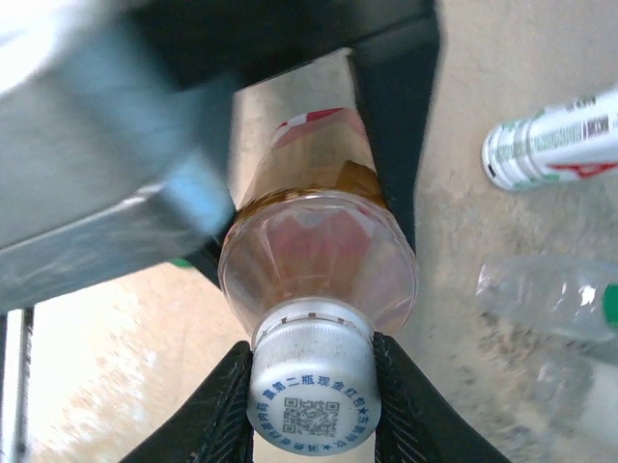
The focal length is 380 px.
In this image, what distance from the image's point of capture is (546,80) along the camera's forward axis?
391 mm

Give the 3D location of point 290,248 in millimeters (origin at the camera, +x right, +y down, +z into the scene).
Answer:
(-5, 5, 109)

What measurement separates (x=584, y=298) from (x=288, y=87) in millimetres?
272

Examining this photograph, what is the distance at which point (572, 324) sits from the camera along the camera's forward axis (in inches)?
10.58

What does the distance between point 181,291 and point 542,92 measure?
0.402 meters

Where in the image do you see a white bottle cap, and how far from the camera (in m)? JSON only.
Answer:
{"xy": [314, 395], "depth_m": 0.077}

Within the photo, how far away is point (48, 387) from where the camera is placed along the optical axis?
0.256m

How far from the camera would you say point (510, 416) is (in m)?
0.367

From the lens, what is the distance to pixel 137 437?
0.887ft

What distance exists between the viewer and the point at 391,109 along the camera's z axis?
0.303 feet

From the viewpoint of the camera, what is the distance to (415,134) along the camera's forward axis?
0.098 m

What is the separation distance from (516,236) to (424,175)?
4.69 inches

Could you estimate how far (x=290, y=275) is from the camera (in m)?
0.106

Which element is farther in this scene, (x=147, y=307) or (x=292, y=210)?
(x=147, y=307)

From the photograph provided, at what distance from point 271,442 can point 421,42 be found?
0.085m

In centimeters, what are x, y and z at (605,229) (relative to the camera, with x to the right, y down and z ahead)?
(32.6, 0.0, 41.0)

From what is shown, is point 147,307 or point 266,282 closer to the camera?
point 266,282

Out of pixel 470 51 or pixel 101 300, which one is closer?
pixel 101 300
